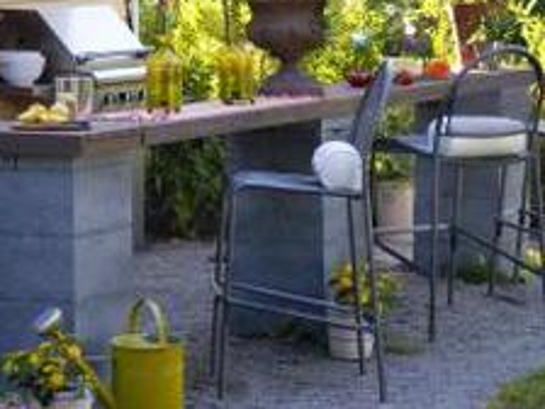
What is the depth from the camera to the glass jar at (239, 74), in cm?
653.9
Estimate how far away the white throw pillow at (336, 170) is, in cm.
621.5
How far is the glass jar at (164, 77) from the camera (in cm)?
615.2
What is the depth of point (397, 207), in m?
9.211
